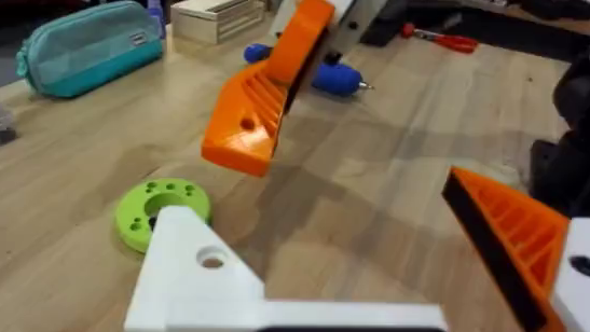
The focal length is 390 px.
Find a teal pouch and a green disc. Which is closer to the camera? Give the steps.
Teal pouch: at (88, 46), depth ≈ 58.5 cm
Green disc: at (163, 192), depth ≈ 39.1 cm
Compare the depths: 39.1 < 58.5
Closer: green disc
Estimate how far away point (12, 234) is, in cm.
36.5
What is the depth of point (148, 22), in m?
0.686
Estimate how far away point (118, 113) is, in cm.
54.8
